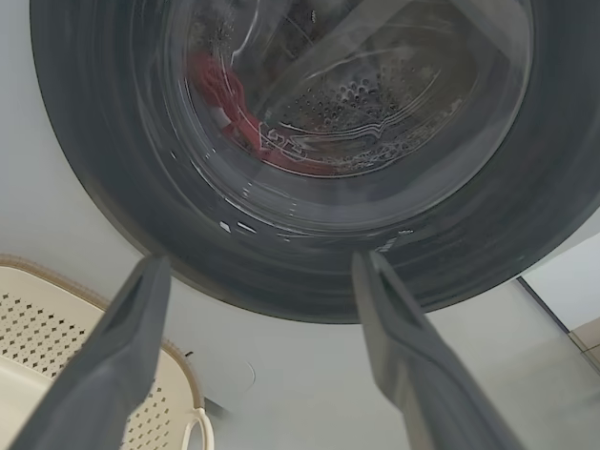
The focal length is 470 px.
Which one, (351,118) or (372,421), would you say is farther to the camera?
(372,421)

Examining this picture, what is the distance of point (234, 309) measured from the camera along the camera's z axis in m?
0.516

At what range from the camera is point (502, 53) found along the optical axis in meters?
0.370

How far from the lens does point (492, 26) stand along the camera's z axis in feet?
1.184

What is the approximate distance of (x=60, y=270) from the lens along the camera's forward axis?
0.480 metres

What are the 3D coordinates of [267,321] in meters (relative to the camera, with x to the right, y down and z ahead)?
(-0.038, 0.108, 0.528)

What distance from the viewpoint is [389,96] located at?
423mm

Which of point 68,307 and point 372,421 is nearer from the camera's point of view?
point 68,307

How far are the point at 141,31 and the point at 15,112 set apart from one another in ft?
0.459

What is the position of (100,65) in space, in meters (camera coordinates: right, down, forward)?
(-0.149, -0.118, 0.324)

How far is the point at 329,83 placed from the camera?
16.73 inches

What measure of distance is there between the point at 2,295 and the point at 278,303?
257 mm

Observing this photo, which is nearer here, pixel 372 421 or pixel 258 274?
pixel 258 274

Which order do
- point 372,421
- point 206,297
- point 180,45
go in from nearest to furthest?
point 180,45 → point 206,297 → point 372,421

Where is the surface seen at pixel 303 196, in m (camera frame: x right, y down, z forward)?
(0.003, -0.027, 0.452)

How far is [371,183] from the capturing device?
0.454m

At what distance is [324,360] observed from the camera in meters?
0.570

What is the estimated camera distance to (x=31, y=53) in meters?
0.317

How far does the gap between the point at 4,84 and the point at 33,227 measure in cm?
15.4

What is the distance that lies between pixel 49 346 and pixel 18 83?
0.263 metres

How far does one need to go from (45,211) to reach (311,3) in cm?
31.8

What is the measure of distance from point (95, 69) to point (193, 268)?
0.634 ft

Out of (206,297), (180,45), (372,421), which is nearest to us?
(180,45)
